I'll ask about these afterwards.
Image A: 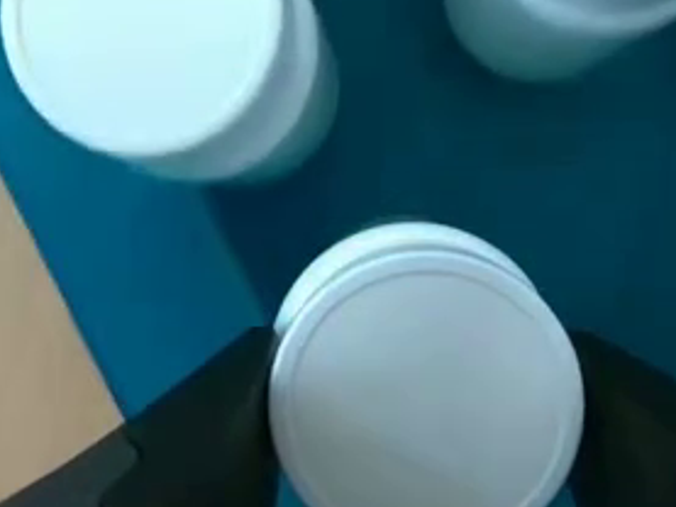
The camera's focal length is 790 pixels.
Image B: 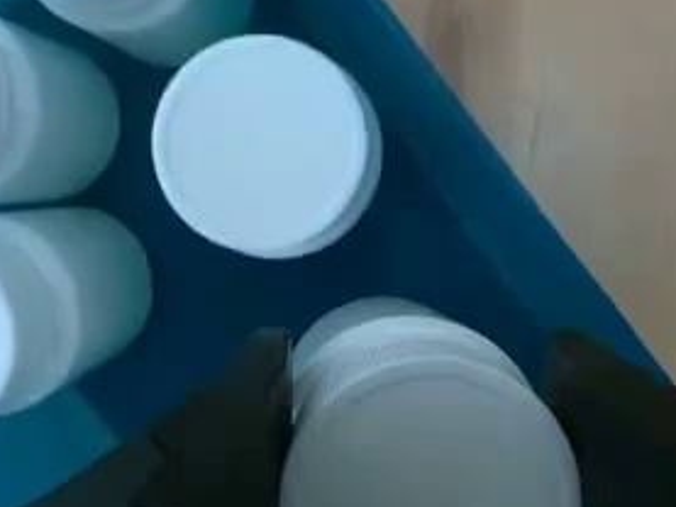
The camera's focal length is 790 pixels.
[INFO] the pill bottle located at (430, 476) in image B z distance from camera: 0.089 m
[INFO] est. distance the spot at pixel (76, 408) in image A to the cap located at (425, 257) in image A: 0.113 m
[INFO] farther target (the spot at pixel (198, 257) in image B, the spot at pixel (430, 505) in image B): the spot at pixel (198, 257) in image B
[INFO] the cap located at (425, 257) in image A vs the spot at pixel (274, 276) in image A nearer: the cap located at (425, 257) in image A
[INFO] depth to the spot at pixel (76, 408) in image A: 0.174 m
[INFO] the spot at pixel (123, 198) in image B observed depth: 0.201 m
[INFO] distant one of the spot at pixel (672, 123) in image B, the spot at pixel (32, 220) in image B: the spot at pixel (672, 123) in image B
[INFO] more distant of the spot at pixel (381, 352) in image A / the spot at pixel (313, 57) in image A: the spot at pixel (313, 57) in image A
